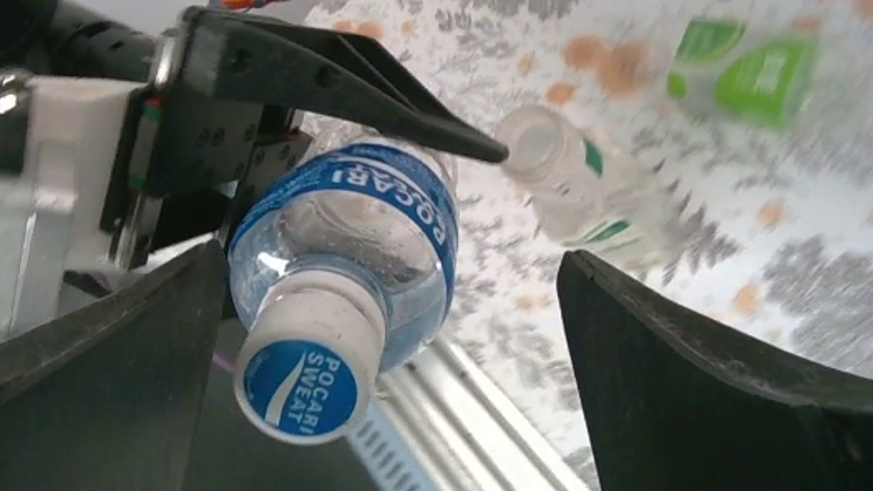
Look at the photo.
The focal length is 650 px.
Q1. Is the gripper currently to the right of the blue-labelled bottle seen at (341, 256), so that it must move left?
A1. Yes

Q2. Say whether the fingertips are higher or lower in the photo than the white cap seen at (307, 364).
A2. Higher

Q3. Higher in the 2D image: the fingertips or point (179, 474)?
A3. The fingertips

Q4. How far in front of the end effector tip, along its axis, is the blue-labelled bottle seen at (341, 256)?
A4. Approximately 0.010 meters

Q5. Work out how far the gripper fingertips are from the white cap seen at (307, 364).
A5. Approximately 0.030 meters

